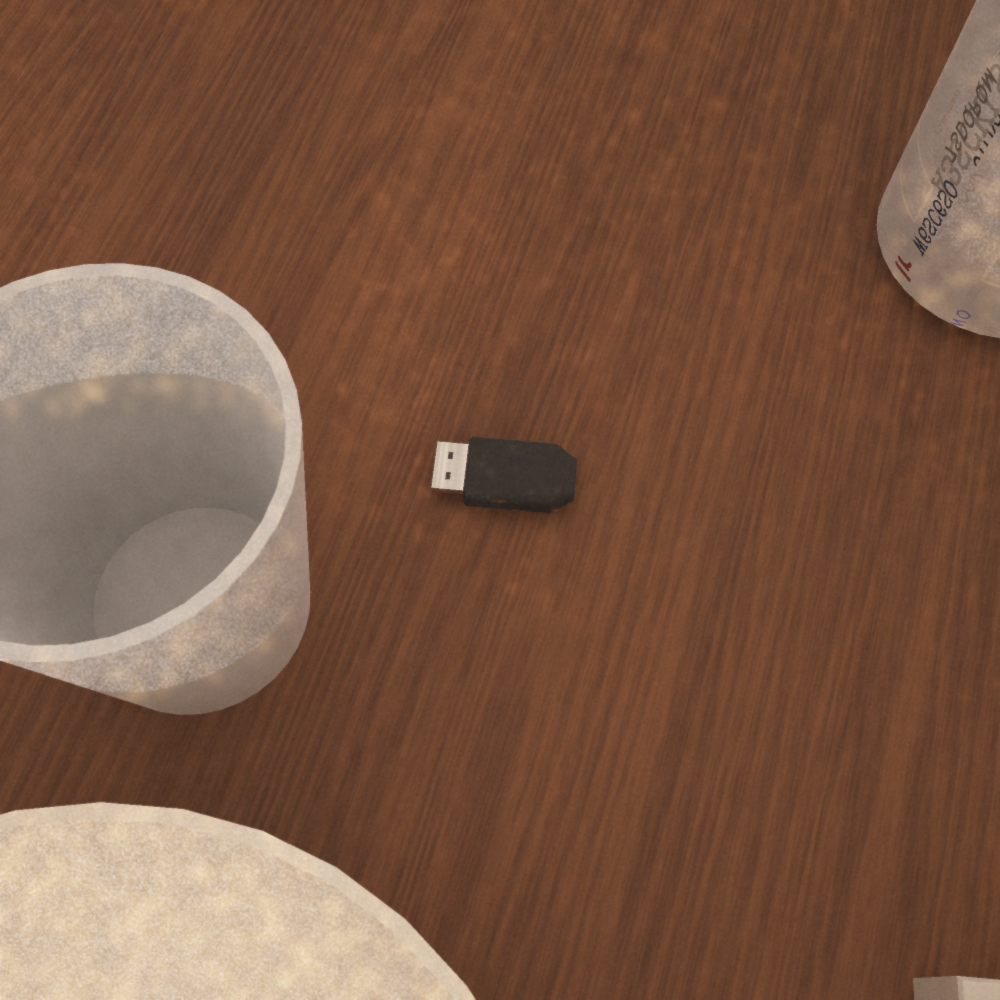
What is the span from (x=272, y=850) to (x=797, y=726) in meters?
0.138

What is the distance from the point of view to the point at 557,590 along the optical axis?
0.296 metres

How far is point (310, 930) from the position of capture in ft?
0.758

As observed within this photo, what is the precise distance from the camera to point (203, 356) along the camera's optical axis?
24.2 centimetres

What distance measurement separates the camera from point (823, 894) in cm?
26.5

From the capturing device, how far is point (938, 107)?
29.0 centimetres

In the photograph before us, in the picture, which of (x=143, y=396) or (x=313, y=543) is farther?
(x=313, y=543)

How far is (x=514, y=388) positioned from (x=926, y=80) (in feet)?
0.592

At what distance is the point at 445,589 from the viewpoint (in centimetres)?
29.6

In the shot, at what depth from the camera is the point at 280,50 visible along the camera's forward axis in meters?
0.374

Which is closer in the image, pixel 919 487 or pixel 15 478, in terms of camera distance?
pixel 15 478

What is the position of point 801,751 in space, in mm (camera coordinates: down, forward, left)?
(63, 279, -75)

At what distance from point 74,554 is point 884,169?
10.57 inches

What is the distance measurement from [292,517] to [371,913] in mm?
76

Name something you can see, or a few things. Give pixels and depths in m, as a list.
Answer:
- cup (148, 489): 0.289 m

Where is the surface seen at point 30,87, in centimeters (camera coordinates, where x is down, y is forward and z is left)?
(-13.6, 36.7, 15.5)

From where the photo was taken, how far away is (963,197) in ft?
0.946

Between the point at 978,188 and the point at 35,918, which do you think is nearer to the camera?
the point at 35,918
